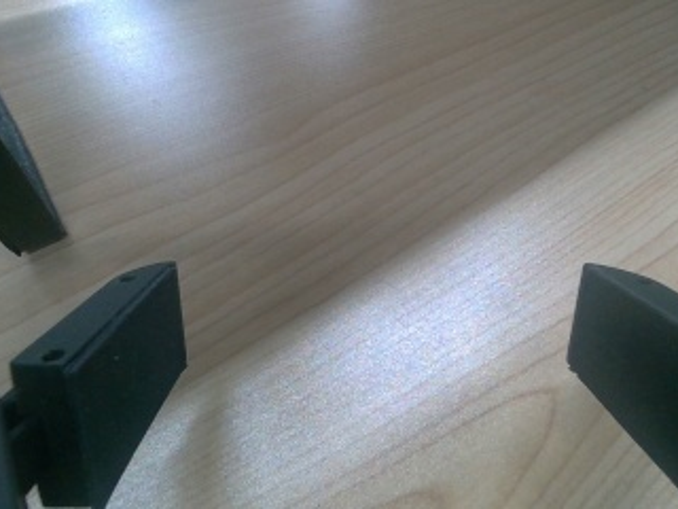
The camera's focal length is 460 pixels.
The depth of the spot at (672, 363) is 3 inches.
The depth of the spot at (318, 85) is 8 inches.
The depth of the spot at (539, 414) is 4 inches.
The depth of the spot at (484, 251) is 6 inches.
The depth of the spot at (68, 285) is 5 inches.
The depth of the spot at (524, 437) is 4 inches.
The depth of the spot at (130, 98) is 7 inches.
